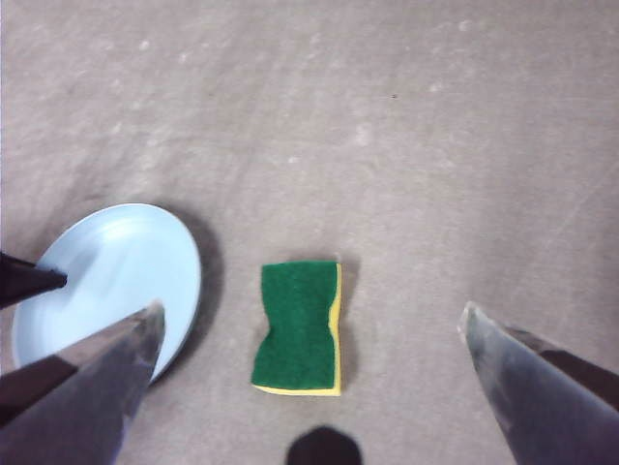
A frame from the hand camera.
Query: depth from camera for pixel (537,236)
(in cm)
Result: ~34.5 cm
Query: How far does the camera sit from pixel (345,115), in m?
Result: ~0.451 m
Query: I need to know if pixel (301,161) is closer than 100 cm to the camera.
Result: yes
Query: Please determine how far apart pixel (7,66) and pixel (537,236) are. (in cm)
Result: ~78.3 cm
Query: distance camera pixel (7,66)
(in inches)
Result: ~26.7 in
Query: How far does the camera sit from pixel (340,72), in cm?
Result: ~47.8 cm
